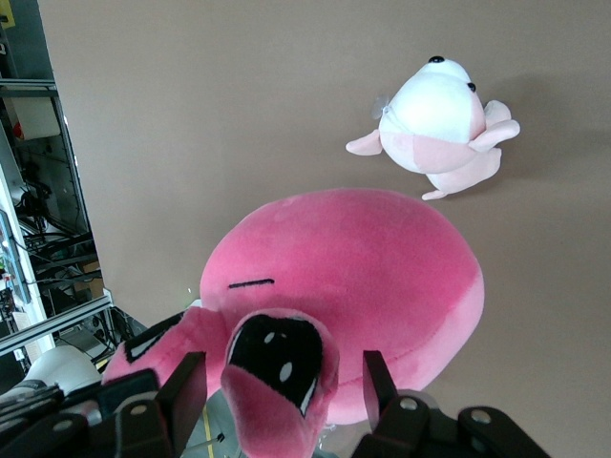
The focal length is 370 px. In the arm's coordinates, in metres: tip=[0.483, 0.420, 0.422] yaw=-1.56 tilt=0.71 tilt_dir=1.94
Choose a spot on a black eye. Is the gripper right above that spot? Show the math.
Black eye: pixel (277, 358)
Spot straight below the gripper: (283, 364)
Gap right in the image ≈ -0.002 m
Gap up in the image ≈ 0.004 m
Image right, in the arm's axes = (cos(yaw), sin(yaw)) = (cos(-1.56), sin(-1.56)) = (0.011, -1.000)
Image up, in the arm's axes = (-sin(yaw), cos(yaw)) = (1.000, 0.011)
Move = gap right · image right + gap up · image up = -0.002 · (0.011, -1.000) + 0.004 · (1.000, 0.011) = (0.004, 0.002) m
Goal = tip + move = (0.483, 0.420) + (0.004, 0.002) = (0.487, 0.422) m
Distance to move = √(0.004² + 0.002²) = 0.004 m
Lined up (within 0.02 m)? 0.004 < 0.02, so yes
